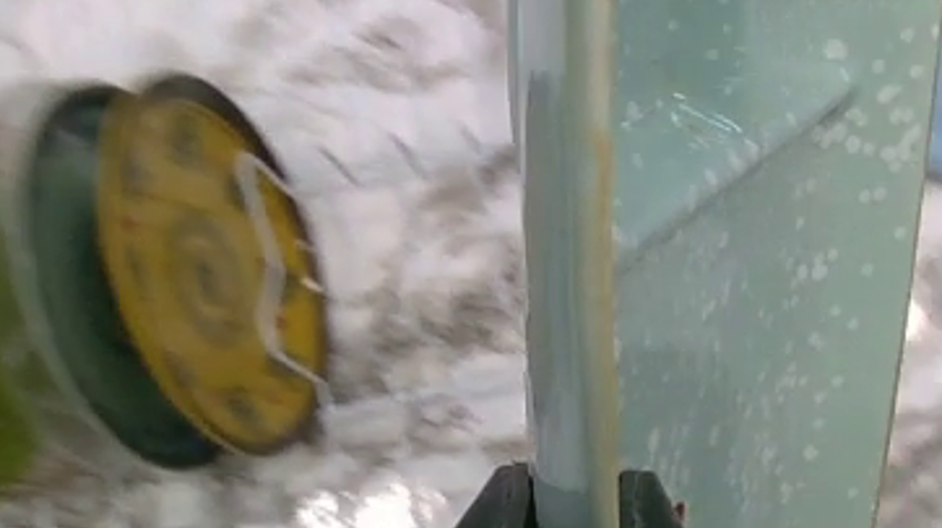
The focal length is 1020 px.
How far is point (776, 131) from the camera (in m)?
0.198
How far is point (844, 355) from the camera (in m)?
0.231
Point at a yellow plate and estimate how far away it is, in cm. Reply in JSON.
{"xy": [193, 274], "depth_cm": 37.8}
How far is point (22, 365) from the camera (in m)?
0.322
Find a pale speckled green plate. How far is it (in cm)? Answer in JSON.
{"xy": [784, 149], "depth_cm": 20.1}
